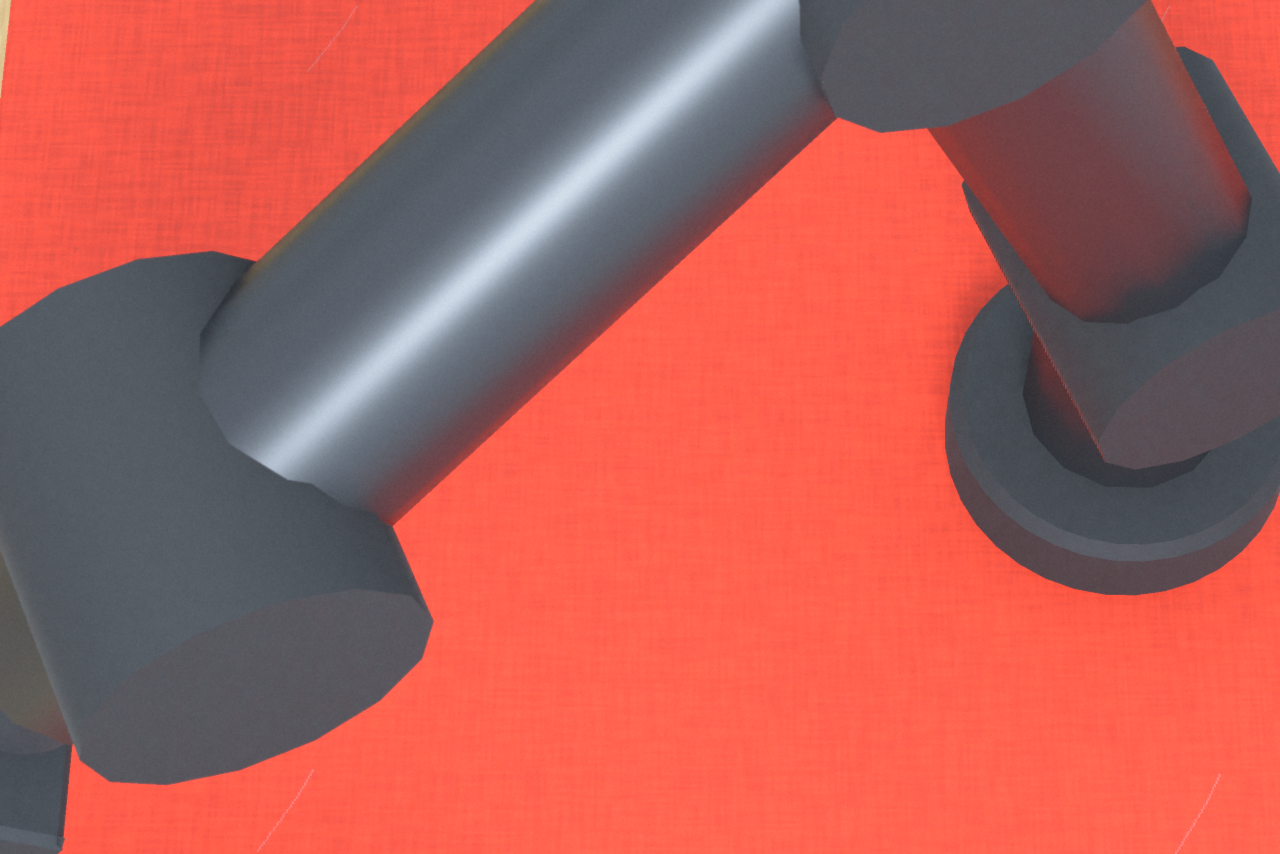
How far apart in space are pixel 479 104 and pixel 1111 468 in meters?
0.369

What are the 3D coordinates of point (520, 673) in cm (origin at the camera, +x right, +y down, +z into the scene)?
(-3.8, 7.8, 108.4)

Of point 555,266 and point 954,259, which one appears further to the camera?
point 954,259

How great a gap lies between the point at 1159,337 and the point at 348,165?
33.2cm

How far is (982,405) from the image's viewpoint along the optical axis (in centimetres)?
108.3

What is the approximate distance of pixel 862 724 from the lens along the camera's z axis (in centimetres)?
107.4

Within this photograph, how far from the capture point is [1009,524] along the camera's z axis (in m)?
1.075

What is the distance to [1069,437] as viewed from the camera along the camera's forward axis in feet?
3.458

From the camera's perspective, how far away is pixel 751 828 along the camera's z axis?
3.477 ft

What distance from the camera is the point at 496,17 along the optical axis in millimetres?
1192

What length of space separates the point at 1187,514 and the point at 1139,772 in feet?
0.269

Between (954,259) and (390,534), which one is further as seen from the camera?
(954,259)

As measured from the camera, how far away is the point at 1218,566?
1.088m

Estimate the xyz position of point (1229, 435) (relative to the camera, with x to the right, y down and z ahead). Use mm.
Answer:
(176, 3, 1017)

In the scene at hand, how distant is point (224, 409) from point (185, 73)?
1.483 ft

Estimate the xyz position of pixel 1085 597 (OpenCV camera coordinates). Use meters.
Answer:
(0.142, 0.055, 1.092)

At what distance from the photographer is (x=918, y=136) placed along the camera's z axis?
1.168 metres

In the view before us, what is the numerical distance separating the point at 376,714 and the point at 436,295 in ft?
1.172

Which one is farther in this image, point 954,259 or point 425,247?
point 954,259

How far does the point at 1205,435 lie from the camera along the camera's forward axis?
1009 mm

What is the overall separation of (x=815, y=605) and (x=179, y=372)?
377mm
